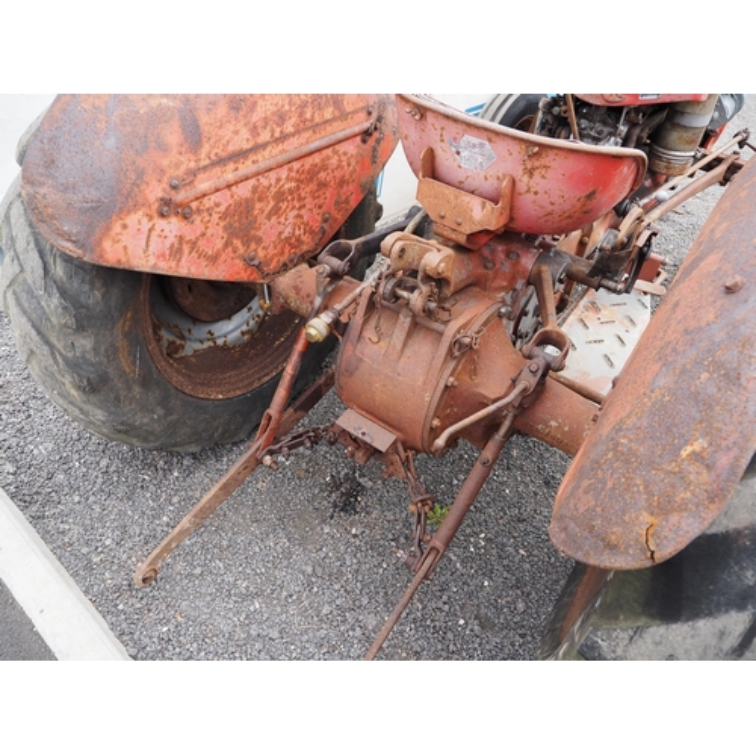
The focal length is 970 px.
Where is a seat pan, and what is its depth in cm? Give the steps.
Location: (520, 156)
Edge pixels: (399, 129), (623, 198)
Apparent span = √((623 − 399)² + (198 − 129)²) = 234 px
True span ≈ 47.5 cm
Depth = focal length × true span ÷ apparent span = 970 × 47.5 ÷ 234 = 196.9 cm
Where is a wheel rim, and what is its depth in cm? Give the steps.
Location: (213, 336)
Edge pixels: (141, 310), (285, 360)
Apparent span = √((285 − 141)² + (360 − 310)²) = 152 px
True span ≈ 38.0 cm
Depth = focal length × true span ÷ apparent span = 970 × 38.0 ÷ 152 = 242.5 cm
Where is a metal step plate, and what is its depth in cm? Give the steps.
Location: (604, 336)
Edge pixels: (579, 381), (632, 291)
Apparent span = √((632 − 579)² + (381 − 291)²) = 104 px
True span ≈ 31.5 cm
Depth = focal length × true span ÷ apparent span = 970 × 31.5 ÷ 104 = 293.8 cm
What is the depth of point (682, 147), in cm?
283.5
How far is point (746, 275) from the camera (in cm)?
167.0
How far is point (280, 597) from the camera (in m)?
2.262
